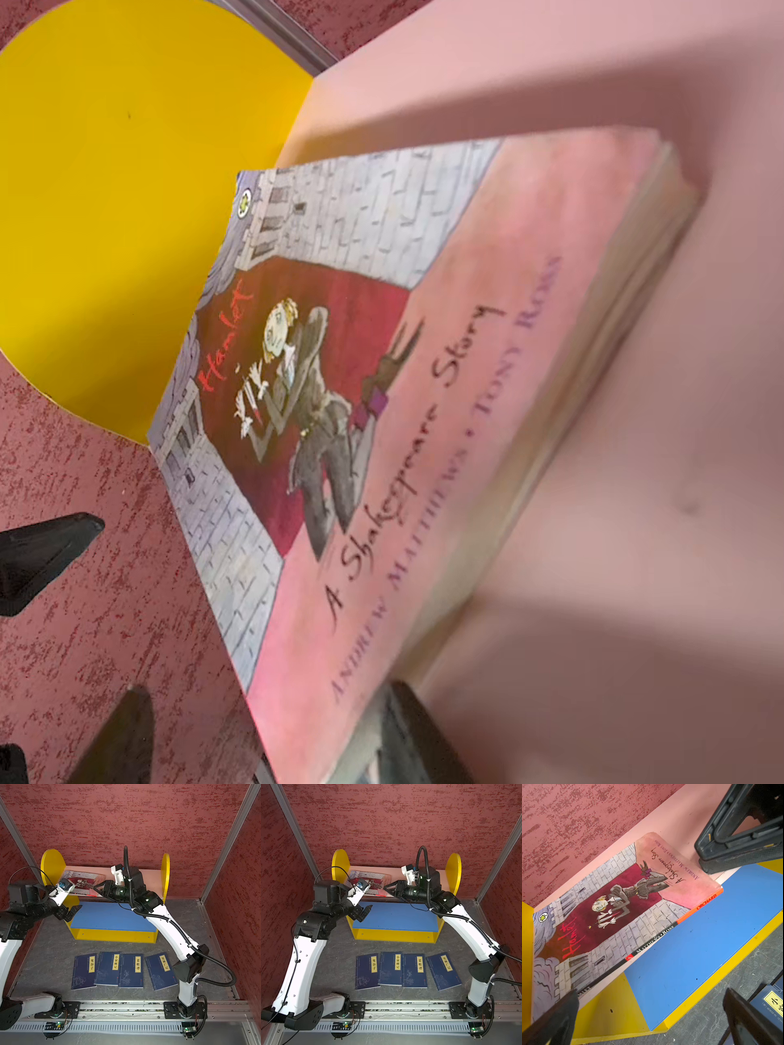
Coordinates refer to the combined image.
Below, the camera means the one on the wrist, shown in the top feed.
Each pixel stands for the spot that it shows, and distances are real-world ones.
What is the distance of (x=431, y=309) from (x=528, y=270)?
24 mm

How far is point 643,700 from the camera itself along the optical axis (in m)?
0.081

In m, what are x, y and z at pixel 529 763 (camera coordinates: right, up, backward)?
(0.019, -0.052, -0.086)

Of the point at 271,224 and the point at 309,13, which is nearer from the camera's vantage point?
the point at 271,224

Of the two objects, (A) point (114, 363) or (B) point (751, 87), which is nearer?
(B) point (751, 87)

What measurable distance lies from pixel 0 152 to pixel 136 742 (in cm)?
23.6

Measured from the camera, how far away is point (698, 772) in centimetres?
7.4

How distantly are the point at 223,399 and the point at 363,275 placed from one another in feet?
0.268

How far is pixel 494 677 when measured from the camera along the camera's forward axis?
9.5 cm

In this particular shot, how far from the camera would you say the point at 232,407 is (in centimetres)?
19.0

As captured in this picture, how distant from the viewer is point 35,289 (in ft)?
0.726

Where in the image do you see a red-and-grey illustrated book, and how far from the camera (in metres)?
(372, 406), 0.129 metres

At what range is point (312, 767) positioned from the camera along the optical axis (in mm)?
102

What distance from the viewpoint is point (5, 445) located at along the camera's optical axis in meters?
0.468

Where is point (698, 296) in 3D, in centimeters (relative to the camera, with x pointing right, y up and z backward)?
(4.5, 1.4, -9.8)

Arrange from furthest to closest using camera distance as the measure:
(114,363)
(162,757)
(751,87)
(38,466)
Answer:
(162,757)
(38,466)
(114,363)
(751,87)

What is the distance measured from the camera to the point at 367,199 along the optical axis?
0.156m

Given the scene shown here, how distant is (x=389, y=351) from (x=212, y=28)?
0.215 meters
